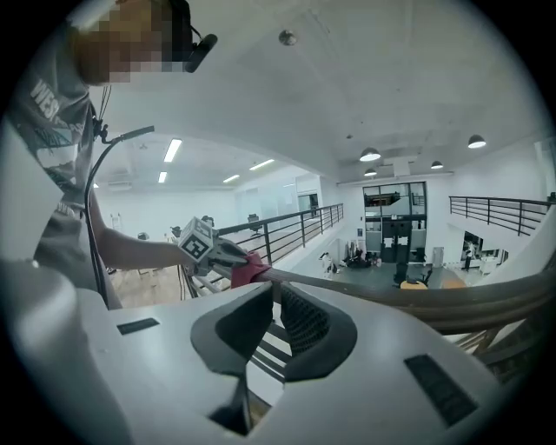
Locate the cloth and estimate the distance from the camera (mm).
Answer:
(248, 268), 377 mm

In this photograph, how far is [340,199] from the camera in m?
7.408

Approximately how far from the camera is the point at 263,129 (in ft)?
6.543

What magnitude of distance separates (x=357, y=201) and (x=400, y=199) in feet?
8.054

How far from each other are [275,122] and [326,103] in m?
1.587

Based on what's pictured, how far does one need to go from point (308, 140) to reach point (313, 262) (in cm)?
339.8

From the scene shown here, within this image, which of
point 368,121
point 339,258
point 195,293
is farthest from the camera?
point 339,258

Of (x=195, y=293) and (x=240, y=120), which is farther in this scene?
(x=240, y=120)

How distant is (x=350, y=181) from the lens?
6758 mm

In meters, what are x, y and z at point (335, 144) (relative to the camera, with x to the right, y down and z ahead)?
(2.331, -3.005, 4.641)

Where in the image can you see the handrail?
[417, 300]

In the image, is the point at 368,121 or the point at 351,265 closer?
the point at 368,121

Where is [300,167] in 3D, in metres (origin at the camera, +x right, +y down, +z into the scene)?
(0.590, -1.383, 3.346)

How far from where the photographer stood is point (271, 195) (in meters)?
6.291

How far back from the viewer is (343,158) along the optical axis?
20.041 ft

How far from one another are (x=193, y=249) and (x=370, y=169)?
6.660 m

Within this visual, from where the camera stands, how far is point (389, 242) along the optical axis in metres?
6.152

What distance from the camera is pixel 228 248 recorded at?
38.8 cm

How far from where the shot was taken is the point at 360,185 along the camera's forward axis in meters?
6.486
